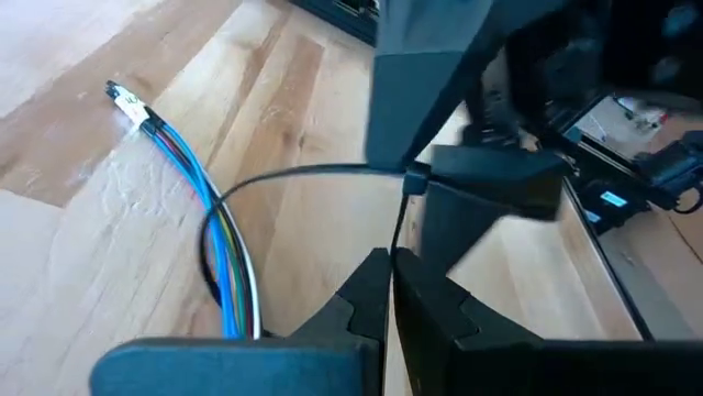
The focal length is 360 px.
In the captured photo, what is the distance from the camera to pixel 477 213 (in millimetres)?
144

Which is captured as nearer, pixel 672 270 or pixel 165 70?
pixel 165 70

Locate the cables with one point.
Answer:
[220, 238]

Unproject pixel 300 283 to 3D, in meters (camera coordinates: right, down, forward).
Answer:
(-0.027, 0.042, 0.181)

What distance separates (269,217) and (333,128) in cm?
10.8

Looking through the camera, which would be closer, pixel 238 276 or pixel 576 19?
pixel 576 19

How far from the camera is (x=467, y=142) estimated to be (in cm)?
17.9

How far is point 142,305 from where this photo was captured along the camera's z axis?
5.54 inches

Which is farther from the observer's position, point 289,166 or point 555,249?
point 555,249

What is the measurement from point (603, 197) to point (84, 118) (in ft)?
2.098

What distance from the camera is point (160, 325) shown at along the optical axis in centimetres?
14.0

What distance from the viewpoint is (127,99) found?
20.0cm

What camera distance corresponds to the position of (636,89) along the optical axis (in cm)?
13.8

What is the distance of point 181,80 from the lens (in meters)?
0.230

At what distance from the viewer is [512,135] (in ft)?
0.541

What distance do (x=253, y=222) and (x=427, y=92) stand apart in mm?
124

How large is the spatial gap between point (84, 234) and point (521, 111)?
0.194m

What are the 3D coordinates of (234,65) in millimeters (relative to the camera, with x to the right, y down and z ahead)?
(-90, -102, 268)
